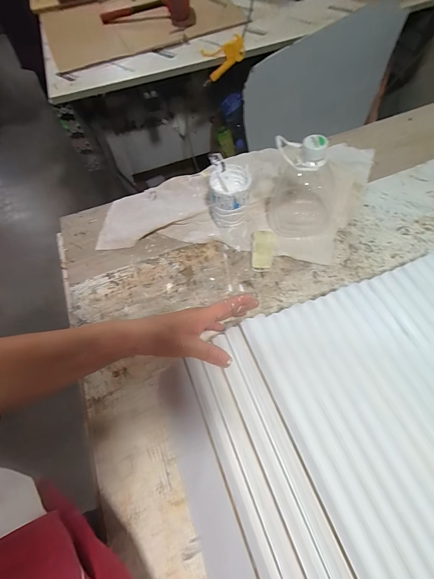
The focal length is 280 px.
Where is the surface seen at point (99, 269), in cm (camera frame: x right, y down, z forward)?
(-20.2, -3.4, 48.8)

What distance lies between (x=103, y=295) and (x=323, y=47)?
0.994 m

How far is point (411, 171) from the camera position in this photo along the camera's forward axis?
53.4 cm

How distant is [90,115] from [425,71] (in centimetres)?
137.5

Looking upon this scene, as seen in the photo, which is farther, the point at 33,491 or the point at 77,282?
the point at 77,282

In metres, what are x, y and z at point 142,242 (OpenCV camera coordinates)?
(-0.135, -0.084, 0.511)

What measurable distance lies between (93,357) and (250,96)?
3.274ft

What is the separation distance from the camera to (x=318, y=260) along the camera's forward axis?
465 millimetres

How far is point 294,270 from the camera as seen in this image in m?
0.459

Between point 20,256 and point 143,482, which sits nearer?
point 143,482

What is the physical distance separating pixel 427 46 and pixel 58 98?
1302mm

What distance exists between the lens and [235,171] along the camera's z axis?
461mm

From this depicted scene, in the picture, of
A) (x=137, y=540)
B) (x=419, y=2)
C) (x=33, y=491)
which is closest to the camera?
(x=33, y=491)

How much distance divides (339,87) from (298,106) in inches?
5.96

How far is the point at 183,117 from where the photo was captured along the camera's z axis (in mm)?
1287

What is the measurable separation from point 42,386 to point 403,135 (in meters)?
0.784

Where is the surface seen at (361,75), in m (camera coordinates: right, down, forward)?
(0.523, -0.775, 1.028)

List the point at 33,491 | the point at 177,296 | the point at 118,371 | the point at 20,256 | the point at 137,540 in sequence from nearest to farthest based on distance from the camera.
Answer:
1. the point at 33,491
2. the point at 137,540
3. the point at 118,371
4. the point at 177,296
5. the point at 20,256

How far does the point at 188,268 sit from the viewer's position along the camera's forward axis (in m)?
0.474

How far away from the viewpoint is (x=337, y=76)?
3.247ft

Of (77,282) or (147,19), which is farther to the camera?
(147,19)

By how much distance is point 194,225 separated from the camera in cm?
51.7

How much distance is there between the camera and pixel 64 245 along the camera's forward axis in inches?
20.67
